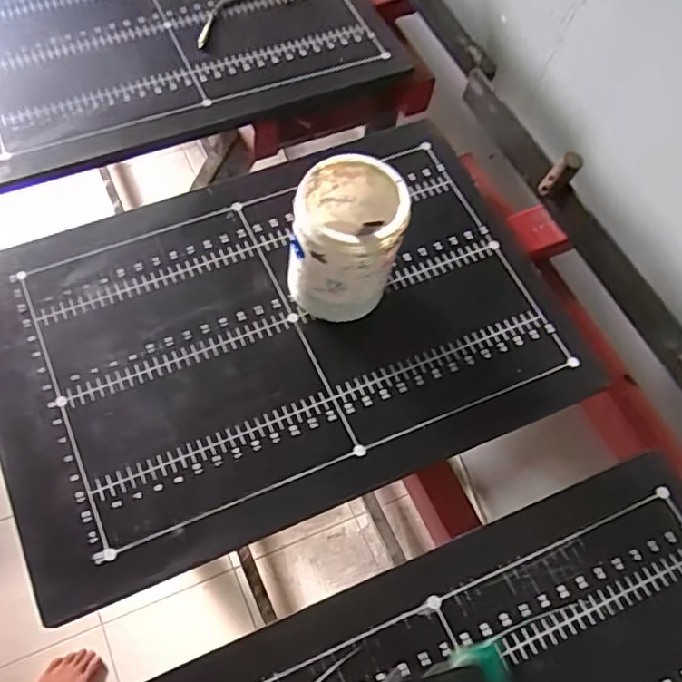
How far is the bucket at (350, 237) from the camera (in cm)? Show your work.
Edge pixels: (349, 153), (349, 322)
Real size ≈ 16.4 cm
Apparent size = 322 - 153 = 169 px
Focal length ≈ 590 px
Depth = focal length · real size / apparent size = 590 · 16.4 / 169 = 57.3 cm
